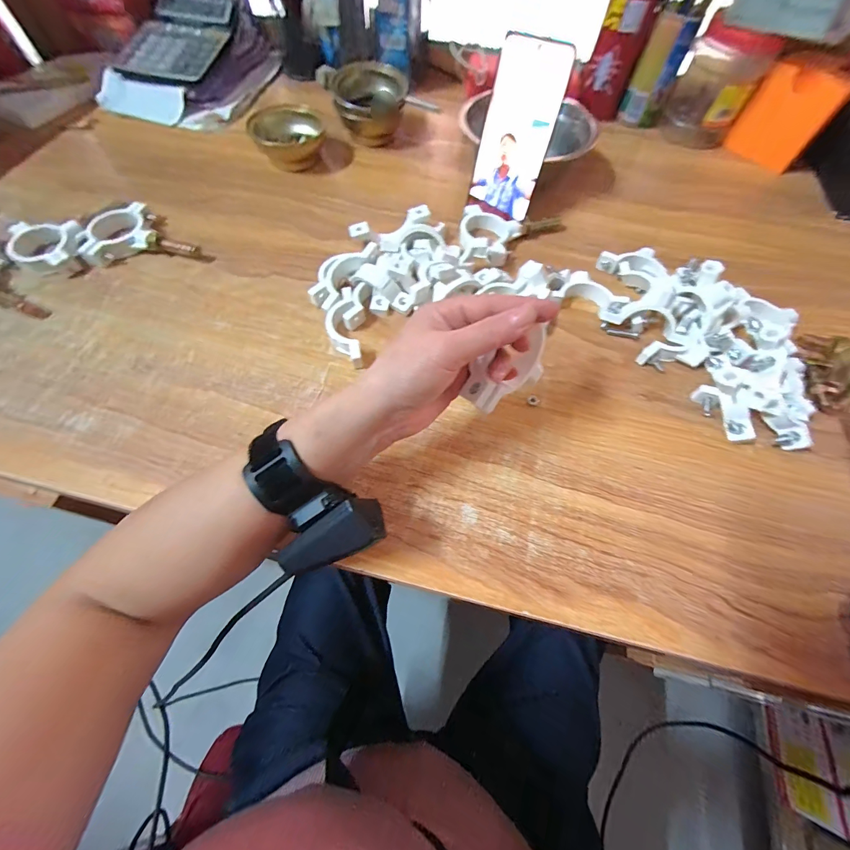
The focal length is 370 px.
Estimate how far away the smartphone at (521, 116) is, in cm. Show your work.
Opposite edges: (544, 38), (491, 213)
True size parallel to the image plane ~ 20.0 cm
Size in the image = sqrt((544 - 491)**2 + (213 - 38)**2) = 183 px
Distance = focal length * true size / size in the image = 370 * 20.0 / 183 = 40.4 cm
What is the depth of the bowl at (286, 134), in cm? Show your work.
Opposite edges: (246, 131), (325, 131)
True size parallel to the image plane ~ 10.6 cm
Size in the image = 325 - 246 = 79 px
Distance = focal length * true size / size in the image = 370 * 10.6 / 79 = 49.6 cm
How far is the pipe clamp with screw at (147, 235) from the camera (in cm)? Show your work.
Opposite edges: (78, 257), (198, 246)
True size parallel to the image plane ~ 13.0 cm
Size in the image = sqrt((198 - 78)**2 + (257 - 246)**2) = 121 px
Distance = focal length * true size / size in the image = 370 * 13.0 / 121 = 39.8 cm
